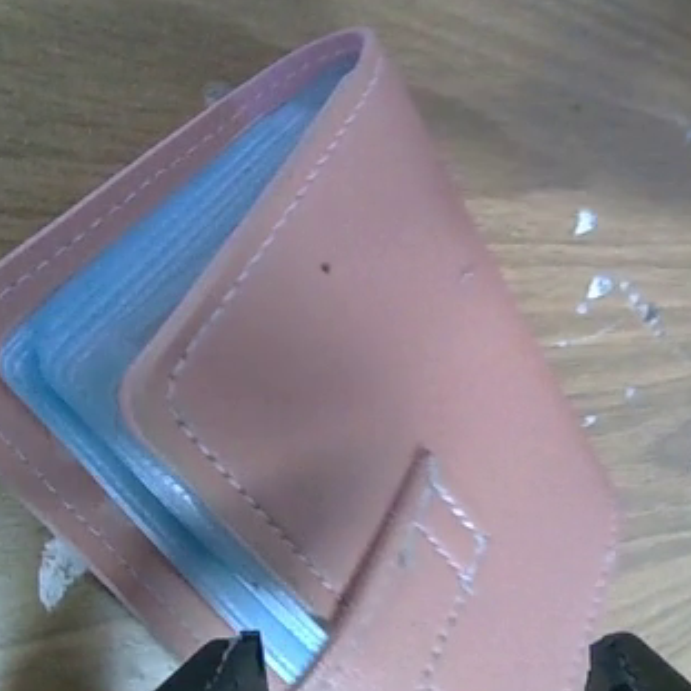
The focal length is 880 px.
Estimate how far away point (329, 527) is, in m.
0.106
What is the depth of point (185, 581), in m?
0.126
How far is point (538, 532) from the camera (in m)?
0.148
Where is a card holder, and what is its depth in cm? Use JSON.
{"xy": [258, 381], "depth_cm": 9.9}
